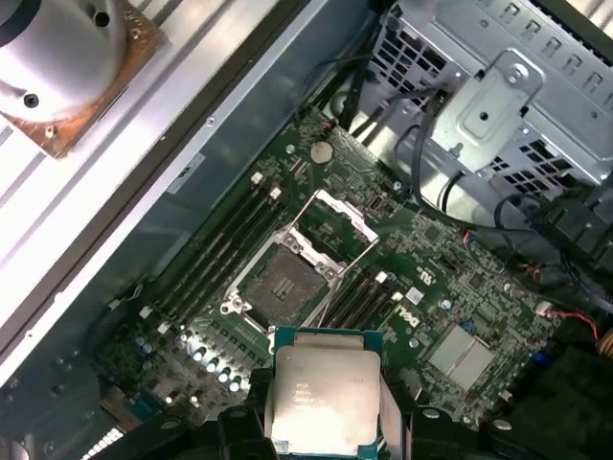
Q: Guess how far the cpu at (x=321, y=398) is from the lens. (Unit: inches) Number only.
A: 5.9
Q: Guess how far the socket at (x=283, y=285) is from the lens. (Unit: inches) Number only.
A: 13.1
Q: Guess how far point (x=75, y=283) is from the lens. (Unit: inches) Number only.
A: 7.3
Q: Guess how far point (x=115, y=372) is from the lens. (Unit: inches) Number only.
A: 13.0
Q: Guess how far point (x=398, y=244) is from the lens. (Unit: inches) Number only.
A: 13.4
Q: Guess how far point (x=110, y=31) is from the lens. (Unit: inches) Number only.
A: 13.0
